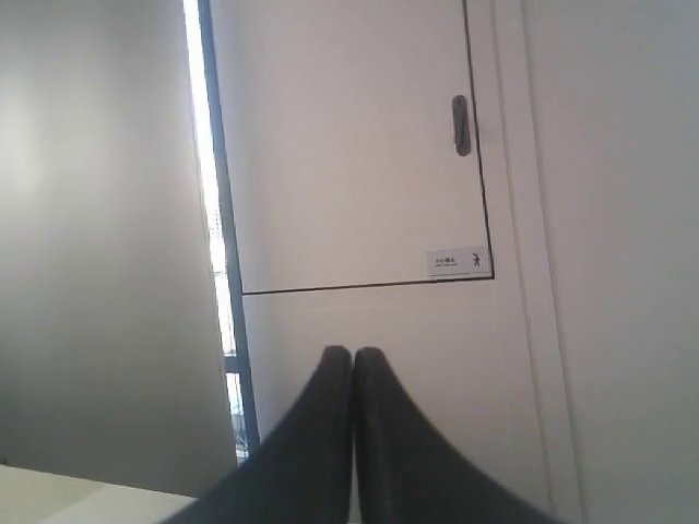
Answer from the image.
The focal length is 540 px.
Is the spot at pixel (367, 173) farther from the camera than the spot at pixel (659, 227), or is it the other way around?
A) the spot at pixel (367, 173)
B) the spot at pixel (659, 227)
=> A
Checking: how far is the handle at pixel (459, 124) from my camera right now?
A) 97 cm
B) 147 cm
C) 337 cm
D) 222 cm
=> A
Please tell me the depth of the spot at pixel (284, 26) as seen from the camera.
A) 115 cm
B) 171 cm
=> A
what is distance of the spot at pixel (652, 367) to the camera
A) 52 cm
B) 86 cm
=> B
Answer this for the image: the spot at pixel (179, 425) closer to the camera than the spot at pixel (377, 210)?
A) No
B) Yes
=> A
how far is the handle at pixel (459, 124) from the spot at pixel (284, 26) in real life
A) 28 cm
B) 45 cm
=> B
